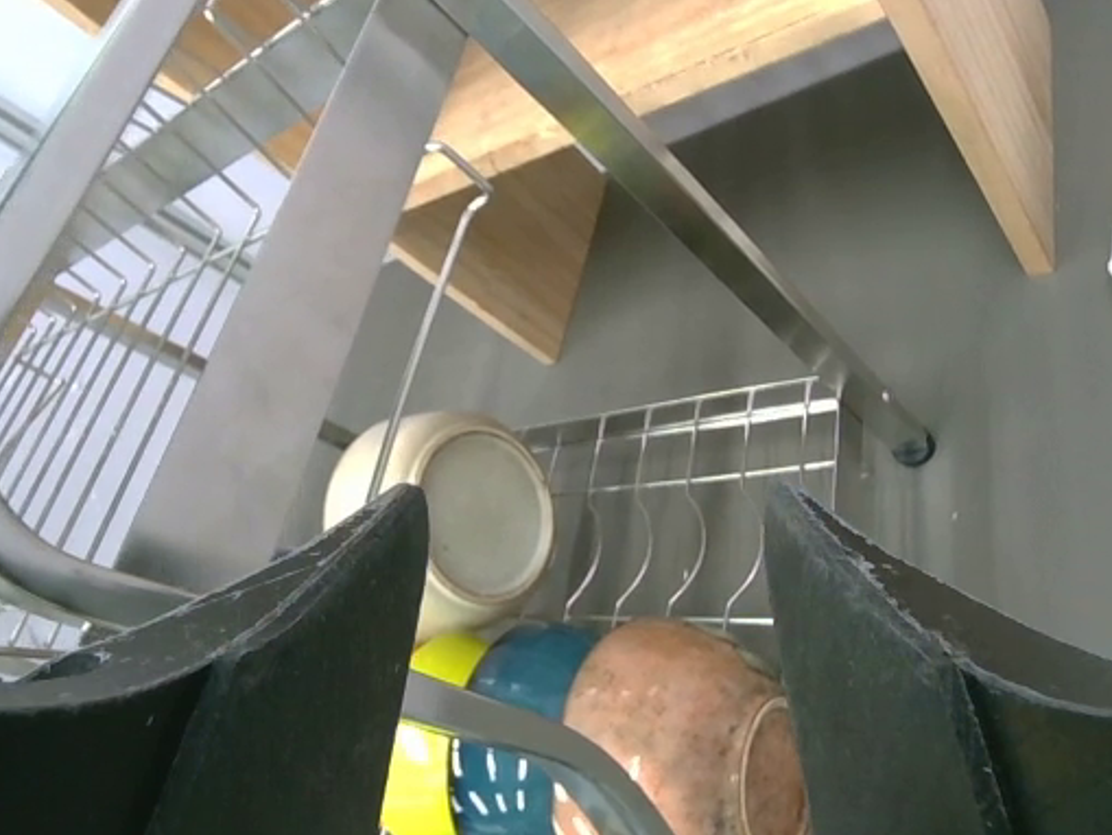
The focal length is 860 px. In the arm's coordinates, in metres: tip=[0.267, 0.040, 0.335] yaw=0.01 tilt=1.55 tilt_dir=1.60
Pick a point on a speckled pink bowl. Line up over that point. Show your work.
Speckled pink bowl: at (667, 694)
Spot straight below the gripper: (1070, 815)
Error right in the picture ≈ -0.101 m
Error up in the picture ≈ 0.032 m
Picture right, in the arm's axes = (cos(yaw), sin(yaw)) = (cos(0.01), sin(0.01)) = (1.000, 0.010)
Picture up, in the arm's axes = (-sin(yaw), cos(yaw)) = (-0.010, 1.000)
Move = error right * picture right + error up * picture up = -0.101 * (1.000, 0.010) + 0.032 * (-0.010, 1.000) = (-0.101, 0.031) m
Goal = tip + move = (0.267, 0.040) + (-0.101, 0.031) = (0.166, 0.071) m
Distance to move = sqrt((-0.101)^2 + 0.031^2) = 0.106 m
Lined up before the move (within 0.02 m)? 0.106 >= 0.02, so no
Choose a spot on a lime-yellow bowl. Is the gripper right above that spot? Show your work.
Lime-yellow bowl: at (420, 822)
Spot straight below the gripper: (1070, 815)
Error right in the picture ≈ -0.274 m
Error up in the picture ≈ 0.013 m
Picture right, in the arm's axes = (cos(yaw), sin(yaw)) = (cos(0.01), sin(0.01)) = (1.000, 0.010)
Picture up, in the arm's axes = (-sin(yaw), cos(yaw)) = (-0.010, 1.000)
Move = error right * picture right + error up * picture up = -0.274 * (1.000, 0.010) + 0.013 * (-0.010, 1.000) = (-0.274, 0.010) m
Goal = tip + move = (0.267, 0.040) + (-0.274, 0.010) = (-0.007, 0.050) m
Distance to move = sqrt((-0.274)^2 + 0.010^2) = 0.274 m
Lined up (within 0.02 m)? 0.274 >= 0.02, so no
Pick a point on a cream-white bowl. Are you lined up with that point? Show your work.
Cream-white bowl: at (481, 484)
Spot straight below the gripper: (1070, 815)
Error right in the picture ≈ -0.245 m
Error up in the picture ≈ 0.192 m
Picture right, in the arm's axes = (cos(yaw), sin(yaw)) = (cos(0.01), sin(0.01)) = (1.000, 0.010)
Picture up, in the arm's axes = (-sin(yaw), cos(yaw)) = (-0.010, 1.000)
Move = error right * picture right + error up * picture up = -0.245 * (1.000, 0.010) + 0.192 * (-0.010, 1.000) = (-0.247, 0.190) m
Goal = tip + move = (0.267, 0.040) + (-0.247, 0.190) = (0.020, 0.230) m
Distance to move = sqrt((-0.247)^2 + 0.190^2) = 0.312 m
Lined up (within 0.02 m)? 0.312 >= 0.02, so no
